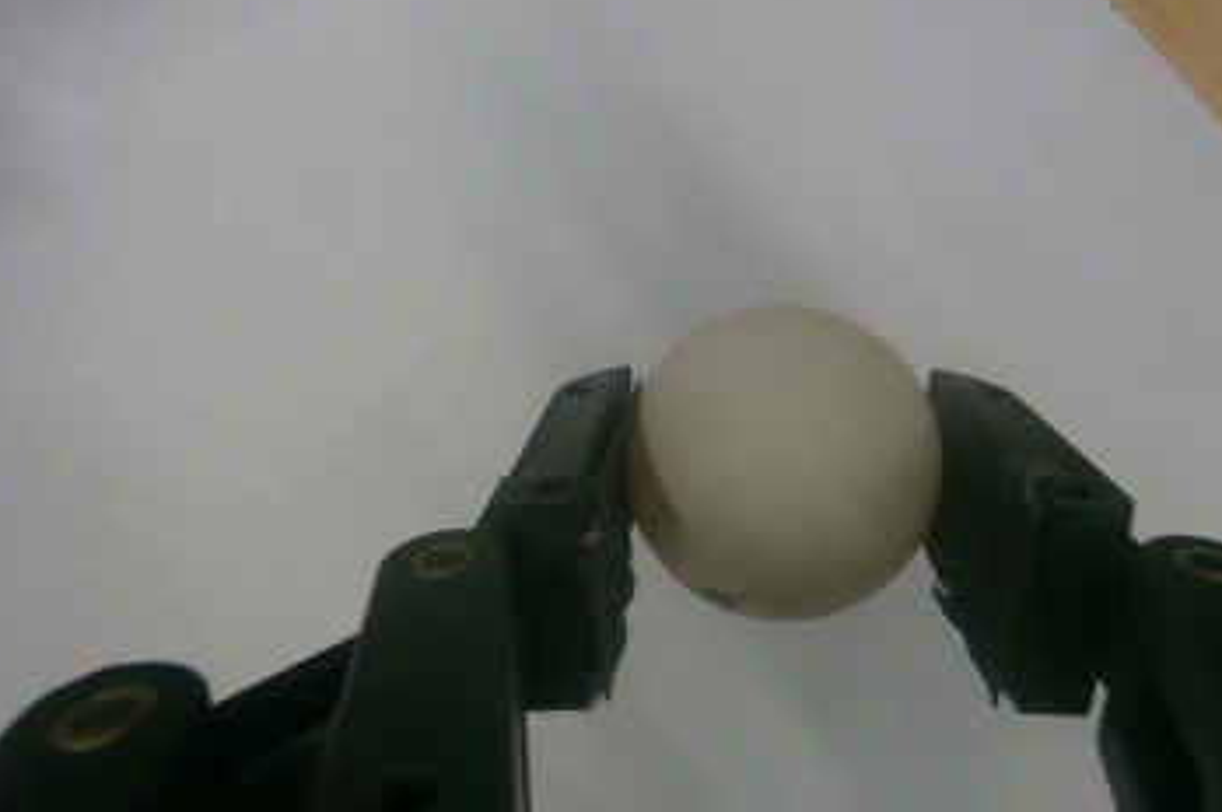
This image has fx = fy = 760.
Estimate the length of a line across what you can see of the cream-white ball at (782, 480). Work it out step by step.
Physical size ≈ 4.0 cm
Edges: (782, 306), (782, 621)
Size in the image = 621 - 306 = 315 px
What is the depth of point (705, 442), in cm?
8.9
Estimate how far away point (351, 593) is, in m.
0.21
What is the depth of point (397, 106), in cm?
24.6
